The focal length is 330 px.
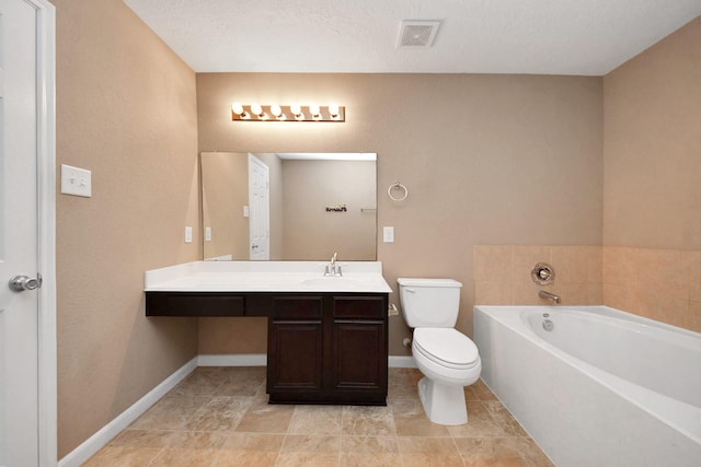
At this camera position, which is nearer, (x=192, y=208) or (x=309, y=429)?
(x=309, y=429)

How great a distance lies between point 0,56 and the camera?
1193 millimetres

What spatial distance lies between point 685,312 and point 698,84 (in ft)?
4.27

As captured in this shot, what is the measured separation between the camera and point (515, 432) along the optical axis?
70.8 inches

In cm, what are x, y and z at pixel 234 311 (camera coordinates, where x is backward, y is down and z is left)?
(-201, 47, 70)

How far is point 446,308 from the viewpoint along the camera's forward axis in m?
2.34

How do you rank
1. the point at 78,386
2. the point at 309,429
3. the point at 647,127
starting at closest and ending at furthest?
1. the point at 78,386
2. the point at 309,429
3. the point at 647,127

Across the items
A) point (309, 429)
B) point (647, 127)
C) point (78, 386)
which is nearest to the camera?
point (78, 386)

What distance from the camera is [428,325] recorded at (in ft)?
7.71

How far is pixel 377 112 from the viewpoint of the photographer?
2.58 metres

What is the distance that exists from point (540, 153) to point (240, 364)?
2.89m

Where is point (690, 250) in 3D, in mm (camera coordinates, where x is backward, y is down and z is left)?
(-1926, 101, -1967)

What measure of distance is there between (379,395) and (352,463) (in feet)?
1.66

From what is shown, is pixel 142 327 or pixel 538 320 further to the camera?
pixel 538 320

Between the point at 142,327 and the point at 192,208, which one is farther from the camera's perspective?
the point at 192,208

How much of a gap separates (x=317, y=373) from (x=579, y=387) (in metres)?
1.34

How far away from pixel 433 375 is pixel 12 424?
1804 millimetres

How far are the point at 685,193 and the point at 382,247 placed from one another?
1.87 m

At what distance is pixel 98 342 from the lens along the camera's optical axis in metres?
1.62

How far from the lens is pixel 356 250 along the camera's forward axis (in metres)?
2.60

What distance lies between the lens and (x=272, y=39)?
2.11 m

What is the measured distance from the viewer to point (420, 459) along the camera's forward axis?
62.4 inches

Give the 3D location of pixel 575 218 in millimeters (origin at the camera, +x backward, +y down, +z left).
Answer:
(-2582, -119, -1746)
